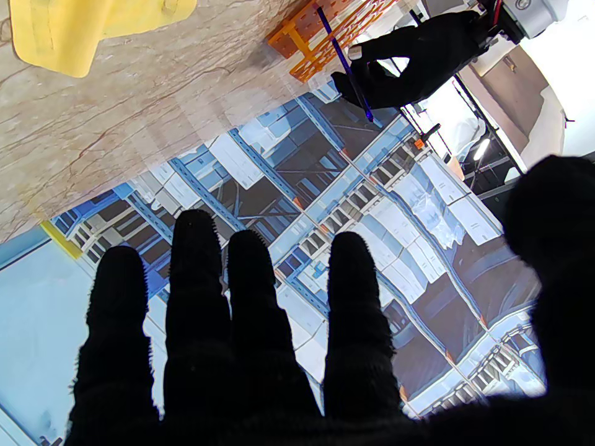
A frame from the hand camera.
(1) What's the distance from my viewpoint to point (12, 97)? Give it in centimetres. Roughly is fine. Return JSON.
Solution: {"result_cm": 20}
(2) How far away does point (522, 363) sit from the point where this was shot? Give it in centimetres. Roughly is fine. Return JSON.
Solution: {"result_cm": 86}
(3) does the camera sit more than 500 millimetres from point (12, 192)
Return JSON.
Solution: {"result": false}
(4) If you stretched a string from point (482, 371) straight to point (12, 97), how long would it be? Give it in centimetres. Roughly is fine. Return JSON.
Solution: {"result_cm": 90}
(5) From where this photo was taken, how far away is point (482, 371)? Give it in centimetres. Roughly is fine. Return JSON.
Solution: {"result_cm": 76}
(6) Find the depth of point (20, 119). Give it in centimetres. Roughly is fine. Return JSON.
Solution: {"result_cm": 23}
